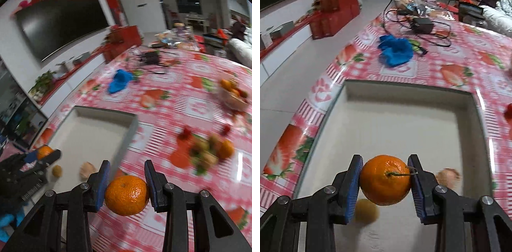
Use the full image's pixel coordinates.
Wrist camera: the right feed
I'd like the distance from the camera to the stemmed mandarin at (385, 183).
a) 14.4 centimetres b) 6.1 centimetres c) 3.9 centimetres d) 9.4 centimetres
d) 9.4 centimetres
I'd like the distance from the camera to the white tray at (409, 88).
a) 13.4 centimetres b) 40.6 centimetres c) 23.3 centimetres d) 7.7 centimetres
c) 23.3 centimetres
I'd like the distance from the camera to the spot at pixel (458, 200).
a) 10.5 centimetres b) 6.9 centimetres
b) 6.9 centimetres
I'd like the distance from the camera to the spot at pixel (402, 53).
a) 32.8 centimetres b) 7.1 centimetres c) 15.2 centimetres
a) 32.8 centimetres
